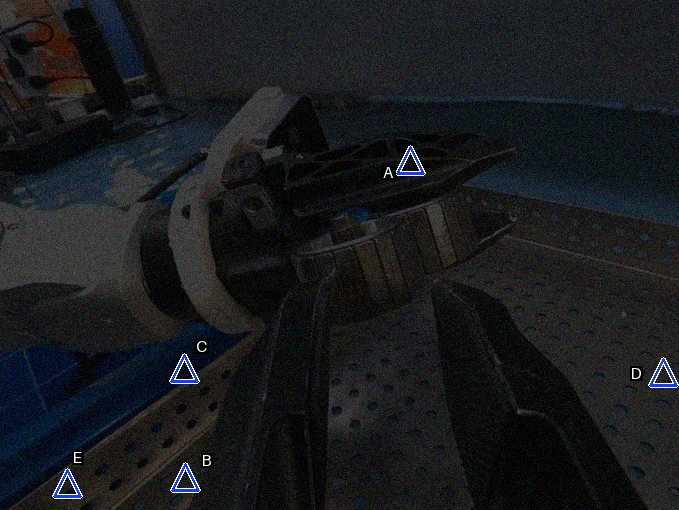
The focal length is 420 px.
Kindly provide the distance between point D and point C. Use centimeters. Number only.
25.4

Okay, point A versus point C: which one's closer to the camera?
point A

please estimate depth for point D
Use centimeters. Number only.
21.8

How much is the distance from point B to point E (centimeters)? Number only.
5.3

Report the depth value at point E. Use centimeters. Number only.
18.9

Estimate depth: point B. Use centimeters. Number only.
21.6

